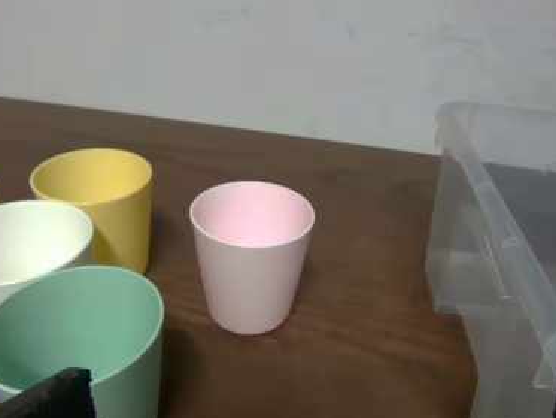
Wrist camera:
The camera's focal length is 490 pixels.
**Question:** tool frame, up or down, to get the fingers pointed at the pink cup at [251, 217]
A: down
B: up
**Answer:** A: down

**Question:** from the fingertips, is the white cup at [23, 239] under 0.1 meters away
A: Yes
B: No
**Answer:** B: No

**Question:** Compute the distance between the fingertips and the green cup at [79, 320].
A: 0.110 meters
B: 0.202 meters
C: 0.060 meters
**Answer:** B: 0.202 meters

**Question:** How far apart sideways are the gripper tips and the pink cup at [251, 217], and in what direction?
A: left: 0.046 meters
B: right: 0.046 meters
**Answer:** A: left: 0.046 meters

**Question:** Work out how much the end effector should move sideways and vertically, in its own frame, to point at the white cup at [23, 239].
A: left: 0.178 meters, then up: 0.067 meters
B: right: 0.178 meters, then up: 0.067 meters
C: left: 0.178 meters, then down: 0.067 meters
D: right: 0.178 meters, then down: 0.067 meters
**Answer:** C: left: 0.178 meters, then down: 0.067 meters

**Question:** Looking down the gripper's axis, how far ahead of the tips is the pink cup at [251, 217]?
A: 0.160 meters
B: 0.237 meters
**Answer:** B: 0.237 meters

